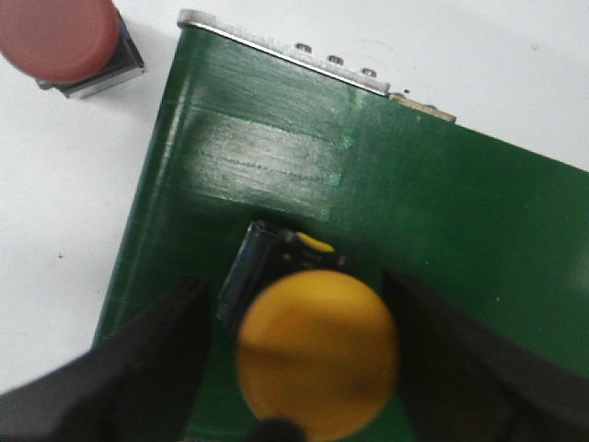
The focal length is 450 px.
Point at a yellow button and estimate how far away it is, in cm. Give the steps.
Location: (317, 345)
Edge pixels: (237, 355), (398, 355)
Span in pixels = 398 - 237 = 161 px
Actual span ≈ 4.0 cm
Distance from the camera = focal length * actual span / span in pixels = 450 * 4.0 / 161 = 11.2 cm
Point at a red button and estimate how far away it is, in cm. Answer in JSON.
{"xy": [58, 40], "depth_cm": 14.5}
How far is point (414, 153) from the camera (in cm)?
18.1
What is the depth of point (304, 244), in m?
0.140
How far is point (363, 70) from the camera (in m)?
0.243
